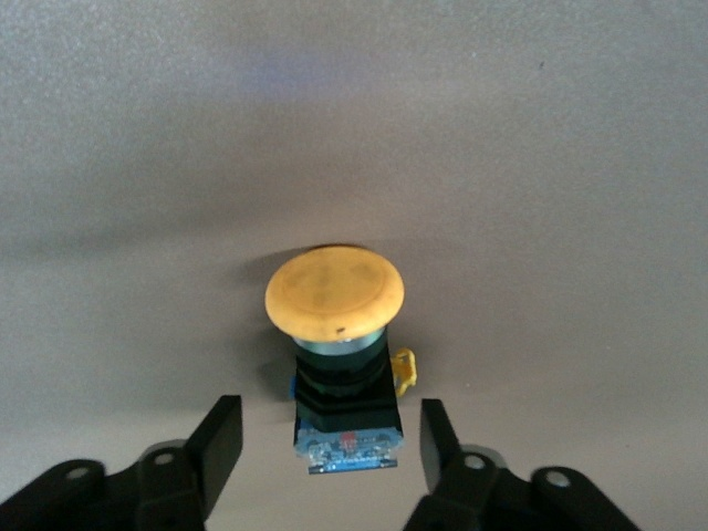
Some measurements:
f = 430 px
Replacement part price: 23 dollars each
Input: Depth estimate for the button at (335, 365), please. In mm, please.
Output: about 123 millimetres
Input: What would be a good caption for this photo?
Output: A push-button switch lies on a plain grey surface between two black gripper fingers.
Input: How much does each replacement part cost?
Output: Each replacement part costs 23 dollars.
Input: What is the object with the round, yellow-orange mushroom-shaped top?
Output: A push-button switch
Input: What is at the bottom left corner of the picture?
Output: A black gripper finger
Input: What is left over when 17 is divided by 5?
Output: The remainder is 2.
Input: If you measured from the camera, would the surface at (457, 73) or the surface at (177, 263) be closer?
Output: the surface at (457, 73)
